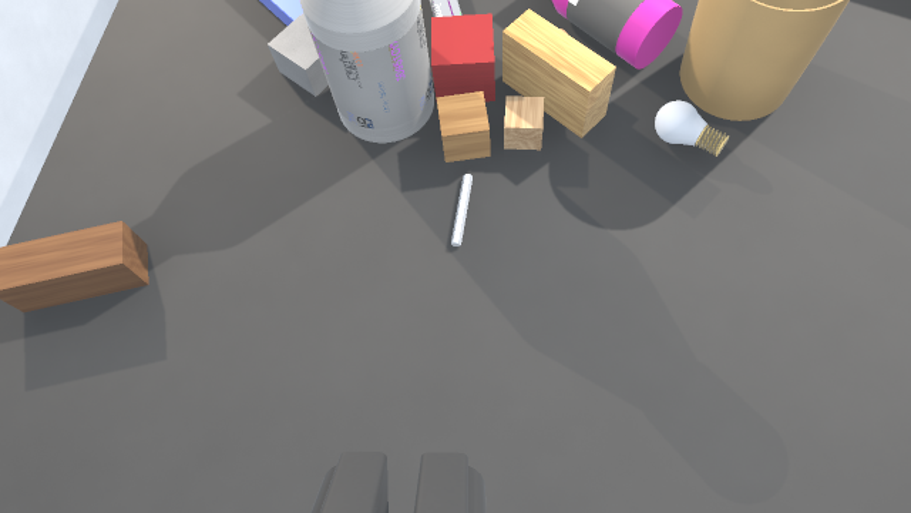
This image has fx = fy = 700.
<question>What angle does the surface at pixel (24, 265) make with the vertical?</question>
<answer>Approx. 90 degrees.</answer>
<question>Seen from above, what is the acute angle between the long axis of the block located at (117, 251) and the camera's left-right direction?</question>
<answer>Approx. 12 degrees.</answer>
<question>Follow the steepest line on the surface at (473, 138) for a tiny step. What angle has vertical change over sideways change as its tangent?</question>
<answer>Approx. 88 degrees.</answer>
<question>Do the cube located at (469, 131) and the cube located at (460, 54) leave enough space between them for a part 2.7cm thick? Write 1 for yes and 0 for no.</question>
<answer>0</answer>
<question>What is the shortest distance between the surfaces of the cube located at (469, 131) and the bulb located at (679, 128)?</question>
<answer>Approx. 9.7cm.</answer>
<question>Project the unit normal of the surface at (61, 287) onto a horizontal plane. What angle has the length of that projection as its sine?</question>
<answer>Approx. 90 degrees.</answer>
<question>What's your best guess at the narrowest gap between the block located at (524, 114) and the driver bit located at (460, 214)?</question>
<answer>Approx. 2.8cm.</answer>
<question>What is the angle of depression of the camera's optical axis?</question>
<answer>Approx. 65 degrees.</answer>
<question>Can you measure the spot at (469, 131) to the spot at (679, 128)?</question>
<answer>Approx. 12.0cm.</answer>
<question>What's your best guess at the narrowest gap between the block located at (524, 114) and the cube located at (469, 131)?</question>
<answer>Approx. 0.9cm.</answer>
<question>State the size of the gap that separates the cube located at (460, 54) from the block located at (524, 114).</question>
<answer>Approx. 1.5cm.</answer>
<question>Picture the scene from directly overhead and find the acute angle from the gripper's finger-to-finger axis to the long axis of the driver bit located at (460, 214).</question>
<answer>Approx. 82 degrees.</answer>
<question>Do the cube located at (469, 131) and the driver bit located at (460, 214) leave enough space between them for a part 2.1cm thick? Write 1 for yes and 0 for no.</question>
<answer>0</answer>
